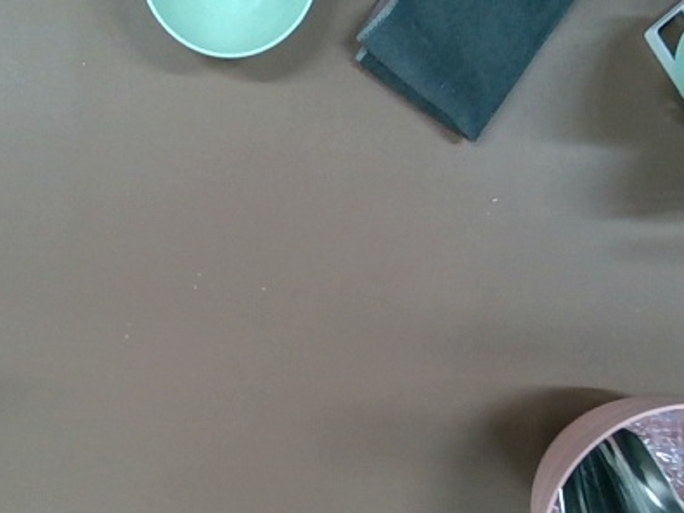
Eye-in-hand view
quick q: the surface at (x=677, y=319) farther from cam than the surface at (x=208, y=94)? True or false?
=> True
What depth would a depth sensor at the camera report for the surface at (x=399, y=446)? No need to be exact.
=> About 57 cm.
I'd like the distance from the camera to the surface at (x=449, y=307). No need to be exact.
=> Somewhere near 56 cm.
Tell which is farther away: the surface at (x=615, y=345) or the surface at (x=94, y=11).
=> The surface at (x=615, y=345) sits farther back.
Compute the depth of the surface at (x=340, y=503) in camera coordinates. No need to be exact.
=> The camera is 58 cm from the surface at (x=340, y=503).
How long would a straight line from the surface at (x=615, y=345) to the surface at (x=449, y=307) be? No need to be exact.
=> Best guess: 15 cm.
